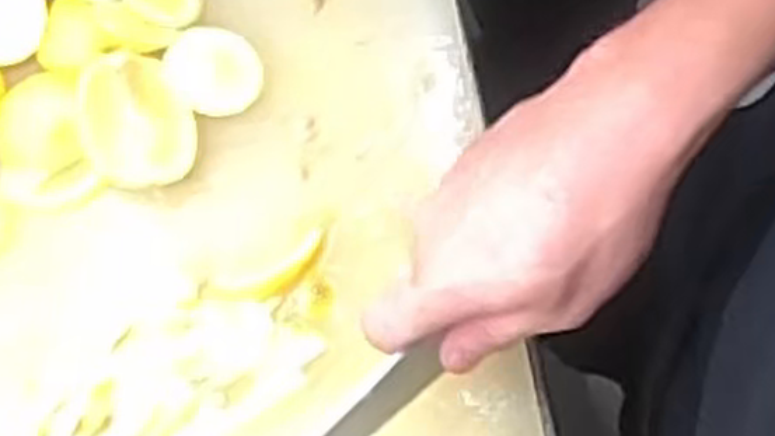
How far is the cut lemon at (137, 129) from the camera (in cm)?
50.6
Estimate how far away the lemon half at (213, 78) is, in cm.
51.6
